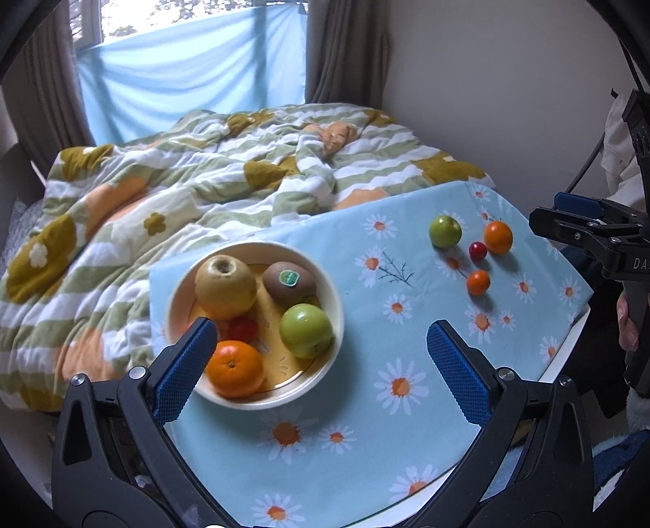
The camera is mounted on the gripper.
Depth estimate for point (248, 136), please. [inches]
36.6 inches
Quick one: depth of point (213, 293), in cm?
23.2 centimeters
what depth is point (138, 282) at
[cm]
48.7 centimeters
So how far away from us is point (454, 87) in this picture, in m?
0.819 meters
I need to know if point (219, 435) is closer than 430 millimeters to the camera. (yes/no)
Yes
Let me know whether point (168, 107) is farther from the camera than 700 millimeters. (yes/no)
Yes
